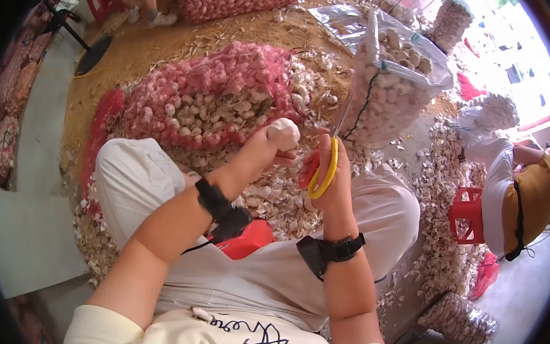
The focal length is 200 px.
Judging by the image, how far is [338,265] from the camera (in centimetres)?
27.6

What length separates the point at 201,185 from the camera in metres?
0.288

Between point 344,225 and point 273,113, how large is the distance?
57.1 cm

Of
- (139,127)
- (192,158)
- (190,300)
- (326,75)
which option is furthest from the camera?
(326,75)

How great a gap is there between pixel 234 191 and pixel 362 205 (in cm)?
26.3

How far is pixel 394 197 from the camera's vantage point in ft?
1.110

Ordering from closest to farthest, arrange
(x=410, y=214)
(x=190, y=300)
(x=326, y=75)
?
(x=190, y=300) → (x=410, y=214) → (x=326, y=75)

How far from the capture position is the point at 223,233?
298 mm

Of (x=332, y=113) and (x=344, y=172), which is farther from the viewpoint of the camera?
(x=332, y=113)

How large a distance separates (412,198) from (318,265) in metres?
0.239

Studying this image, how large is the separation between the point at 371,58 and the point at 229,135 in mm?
554

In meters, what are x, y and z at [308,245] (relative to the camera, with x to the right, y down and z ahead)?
(0.053, 0.118, 0.292)

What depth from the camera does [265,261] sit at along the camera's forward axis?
35.9cm

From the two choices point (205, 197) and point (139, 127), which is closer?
point (205, 197)

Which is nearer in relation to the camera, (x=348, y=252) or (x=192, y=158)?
(x=348, y=252)

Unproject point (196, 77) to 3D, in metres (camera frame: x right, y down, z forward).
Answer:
(-0.296, -0.359, 0.629)

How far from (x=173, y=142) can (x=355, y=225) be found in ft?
2.320

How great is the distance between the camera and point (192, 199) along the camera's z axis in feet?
0.899

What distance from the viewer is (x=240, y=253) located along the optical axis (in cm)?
42.3

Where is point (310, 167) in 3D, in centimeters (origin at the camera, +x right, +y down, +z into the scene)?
(6.3, -0.8, 34.4)

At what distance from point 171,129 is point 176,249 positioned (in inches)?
21.13

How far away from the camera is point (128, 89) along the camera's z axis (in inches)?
30.92

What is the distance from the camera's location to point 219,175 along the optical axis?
29.4 cm
